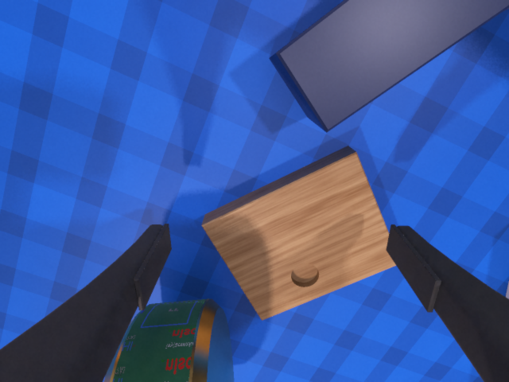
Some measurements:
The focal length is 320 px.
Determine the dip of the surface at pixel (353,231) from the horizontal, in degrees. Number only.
0

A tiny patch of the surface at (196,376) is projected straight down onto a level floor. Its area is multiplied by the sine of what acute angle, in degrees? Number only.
15

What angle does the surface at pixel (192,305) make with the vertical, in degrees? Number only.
22

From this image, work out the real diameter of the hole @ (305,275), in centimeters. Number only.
1.3

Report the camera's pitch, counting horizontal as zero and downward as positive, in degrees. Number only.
69

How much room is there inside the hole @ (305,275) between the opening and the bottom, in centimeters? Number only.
0.4

